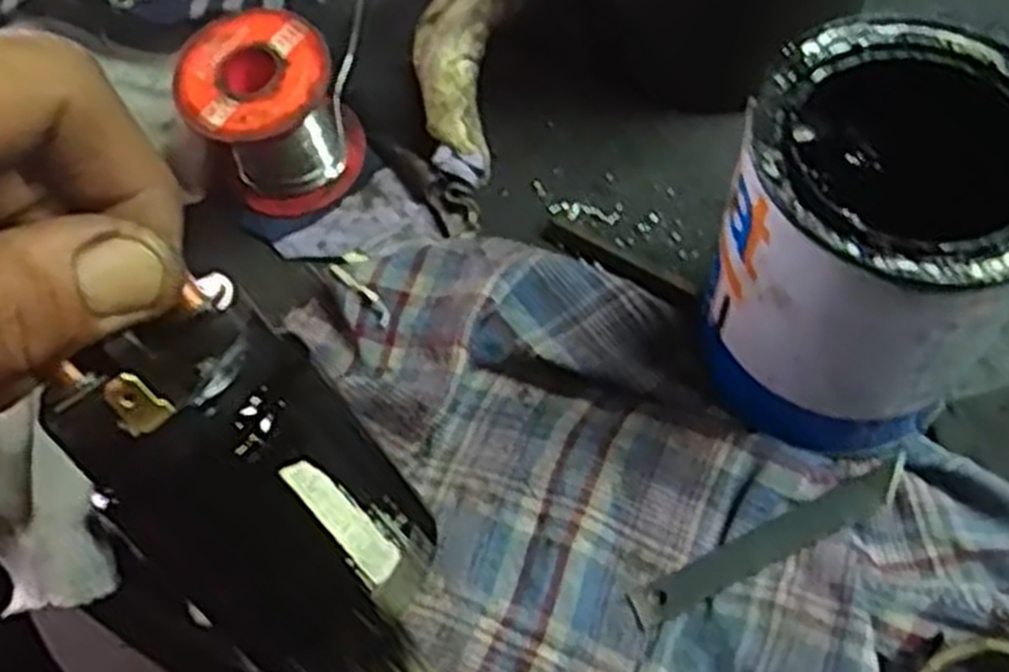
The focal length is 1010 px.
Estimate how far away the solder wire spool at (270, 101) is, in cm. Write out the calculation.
Edges: (224, 16), (311, 215)
Physical size ≈ 7.8 cm
Apparent size = sqrt((311 - 224)^2 + (215 - 16)^2) = 217 px
Depth = focal length * physical size / apparent size = 1010 * 7.8 / 217 = 36.3 cm
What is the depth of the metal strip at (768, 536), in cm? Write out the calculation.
Edges: (634, 614), (900, 477)
Physical size ≈ 8.9 cm
Apparent size = sqrt((900 - 634)^2 + (614 - 477)^2) = 299 px
Depth = focal length * physical size / apparent size = 1010 * 8.9 / 299 = 30.1 cm
